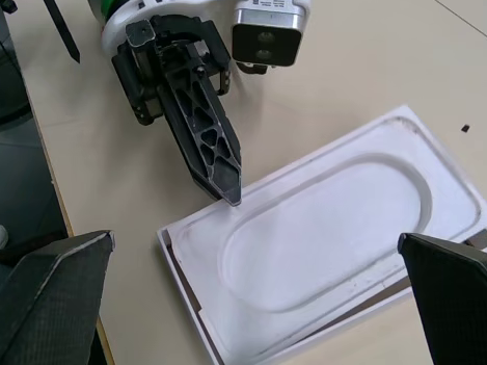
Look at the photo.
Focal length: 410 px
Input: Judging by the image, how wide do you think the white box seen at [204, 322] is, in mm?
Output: roughly 96 millimeters
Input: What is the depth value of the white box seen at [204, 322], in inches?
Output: roughly 8.9 inches
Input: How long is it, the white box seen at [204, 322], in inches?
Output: roughly 6.8 inches
